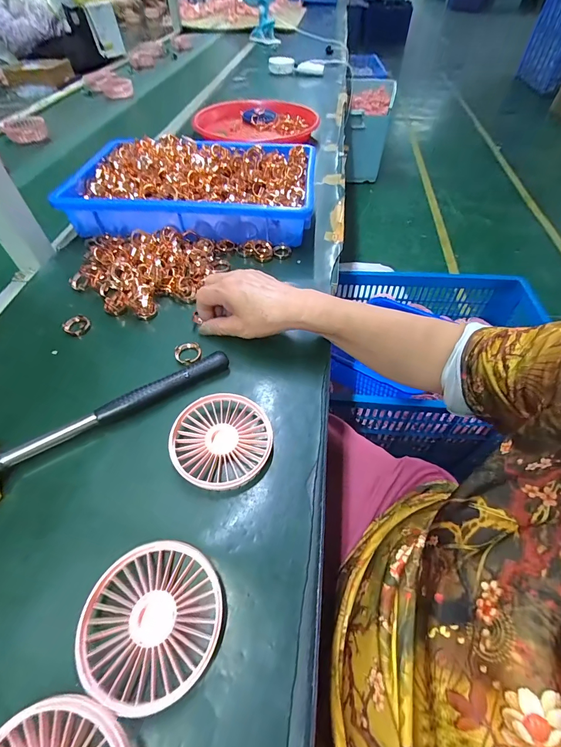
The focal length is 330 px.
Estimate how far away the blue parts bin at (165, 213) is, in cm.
53.0
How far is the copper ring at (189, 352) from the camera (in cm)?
36.7
